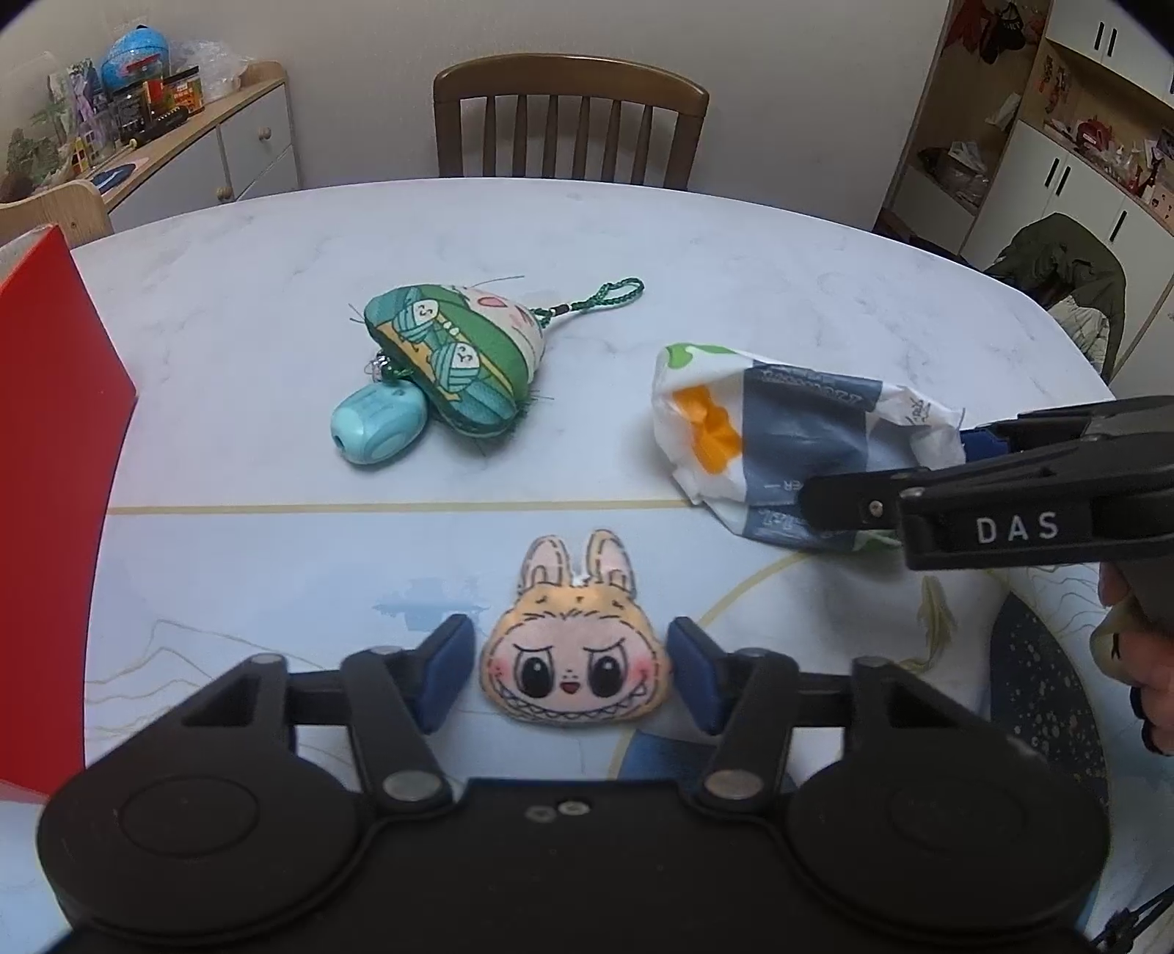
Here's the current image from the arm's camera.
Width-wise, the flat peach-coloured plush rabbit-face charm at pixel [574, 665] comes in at 4 cm.
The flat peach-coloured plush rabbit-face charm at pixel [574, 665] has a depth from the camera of 13 cm.
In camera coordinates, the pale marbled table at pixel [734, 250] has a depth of 33 cm.
